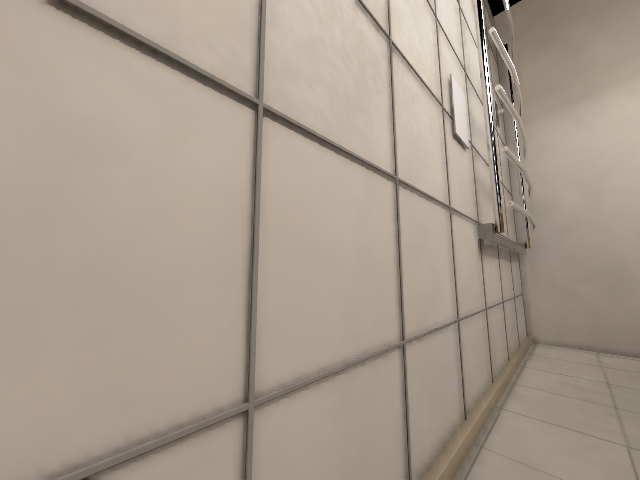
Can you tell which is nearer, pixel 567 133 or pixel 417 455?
pixel 417 455

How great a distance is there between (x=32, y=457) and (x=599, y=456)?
119.1cm

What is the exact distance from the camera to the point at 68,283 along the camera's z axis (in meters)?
0.202

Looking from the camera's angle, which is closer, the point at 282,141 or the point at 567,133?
the point at 282,141

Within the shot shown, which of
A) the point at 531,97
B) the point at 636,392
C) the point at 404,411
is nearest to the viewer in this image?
the point at 404,411

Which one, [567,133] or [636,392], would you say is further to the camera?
[567,133]

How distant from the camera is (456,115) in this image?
102.3 cm

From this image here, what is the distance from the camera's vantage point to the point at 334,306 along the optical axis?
0.421 meters

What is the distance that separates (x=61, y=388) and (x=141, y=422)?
0.070 meters

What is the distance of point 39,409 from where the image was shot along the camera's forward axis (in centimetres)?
18.5

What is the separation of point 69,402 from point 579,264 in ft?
8.143

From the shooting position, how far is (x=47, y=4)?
0.209 meters

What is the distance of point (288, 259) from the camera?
1.186ft

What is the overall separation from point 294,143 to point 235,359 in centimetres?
30.9

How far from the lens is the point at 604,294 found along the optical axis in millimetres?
1631

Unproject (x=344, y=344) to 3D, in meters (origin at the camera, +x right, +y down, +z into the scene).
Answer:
(0.041, 0.177, 0.429)

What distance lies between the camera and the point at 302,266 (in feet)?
1.244

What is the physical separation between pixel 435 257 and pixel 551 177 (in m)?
1.827

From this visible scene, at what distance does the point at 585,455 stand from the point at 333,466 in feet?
2.706

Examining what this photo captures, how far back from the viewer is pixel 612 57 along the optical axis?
67.14 inches

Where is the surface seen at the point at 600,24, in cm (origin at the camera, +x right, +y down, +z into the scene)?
(194.8, -149.7, 176.1)

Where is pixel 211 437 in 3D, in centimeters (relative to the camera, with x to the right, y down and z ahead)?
(-11.4, 20.7, 26.6)

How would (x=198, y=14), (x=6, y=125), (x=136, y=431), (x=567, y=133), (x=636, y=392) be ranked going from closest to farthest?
(x=6, y=125), (x=136, y=431), (x=198, y=14), (x=636, y=392), (x=567, y=133)
